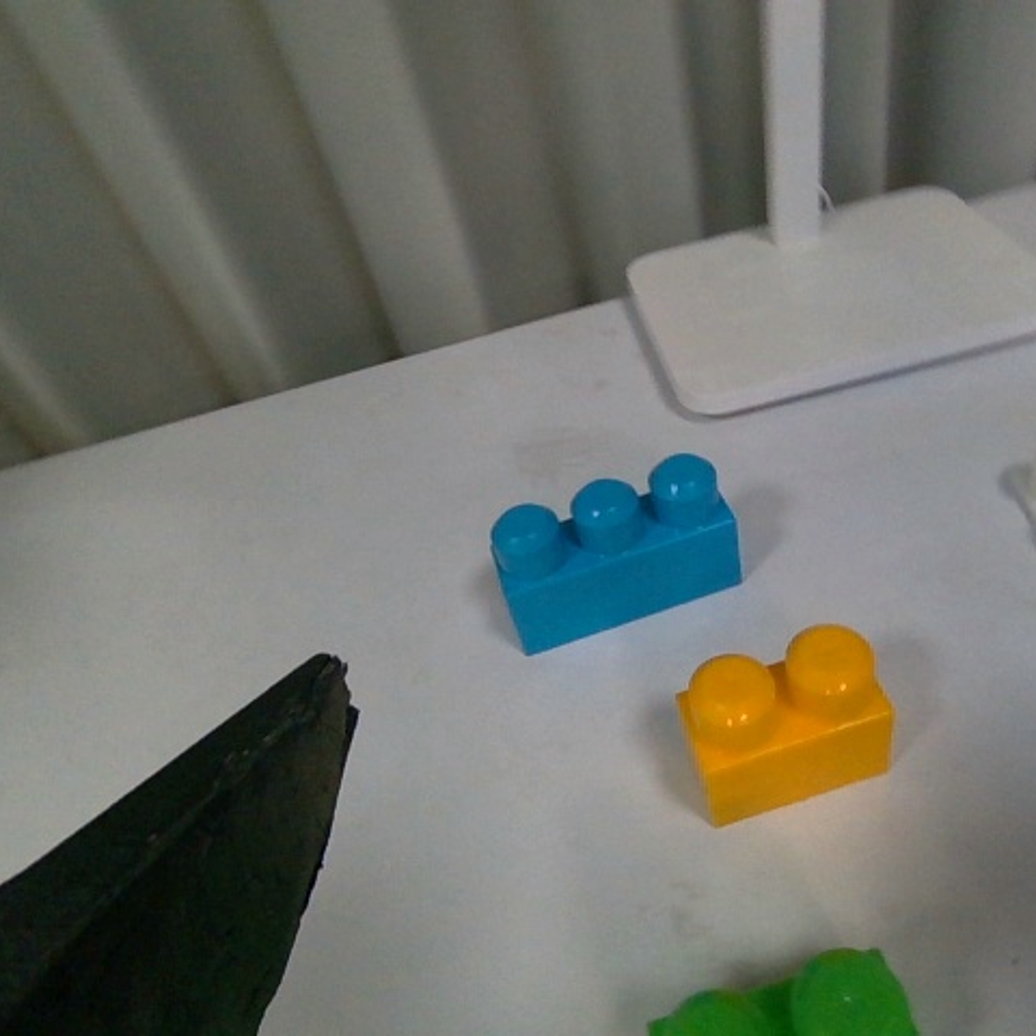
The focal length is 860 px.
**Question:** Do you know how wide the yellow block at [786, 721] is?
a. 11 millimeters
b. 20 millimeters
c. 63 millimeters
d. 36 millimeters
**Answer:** c

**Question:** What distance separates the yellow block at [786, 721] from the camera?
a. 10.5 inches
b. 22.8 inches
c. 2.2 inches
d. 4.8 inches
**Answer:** a

